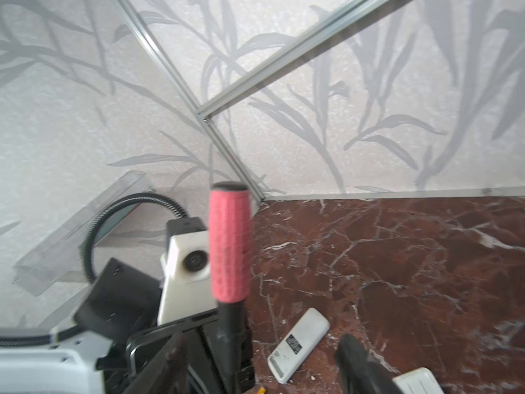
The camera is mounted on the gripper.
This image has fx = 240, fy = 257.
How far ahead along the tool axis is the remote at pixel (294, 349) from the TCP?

22.4 centimeters

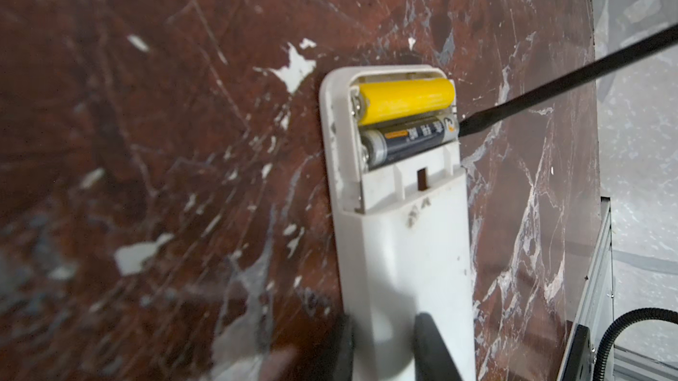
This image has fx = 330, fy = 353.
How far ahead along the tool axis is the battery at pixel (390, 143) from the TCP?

1.9 centimeters

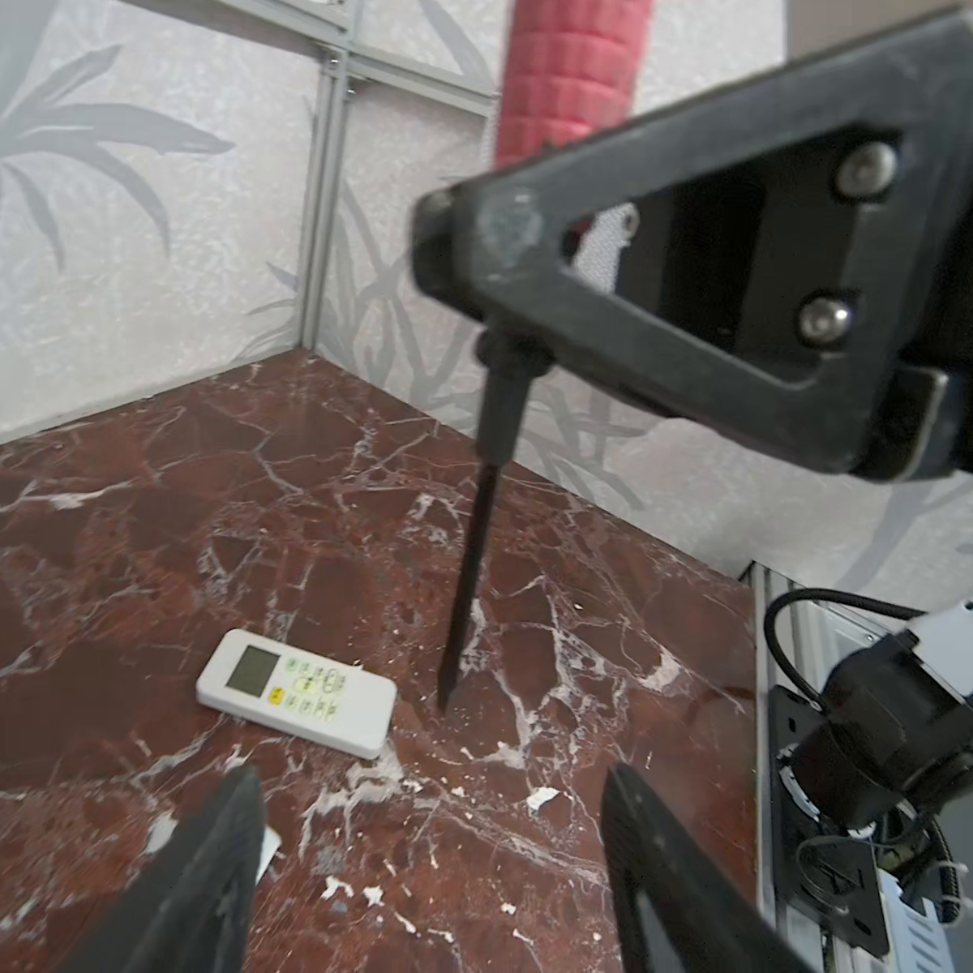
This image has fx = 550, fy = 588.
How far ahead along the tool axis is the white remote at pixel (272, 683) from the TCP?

22.1 centimeters

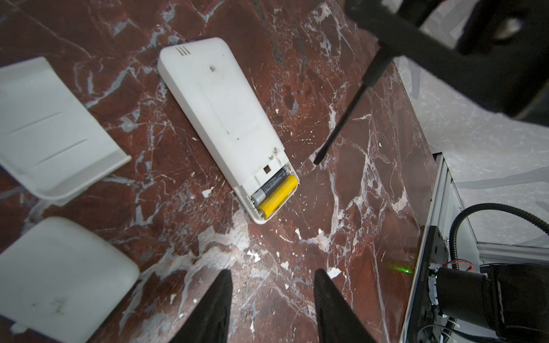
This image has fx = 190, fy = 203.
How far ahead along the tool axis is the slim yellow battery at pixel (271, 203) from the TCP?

5.8 centimeters

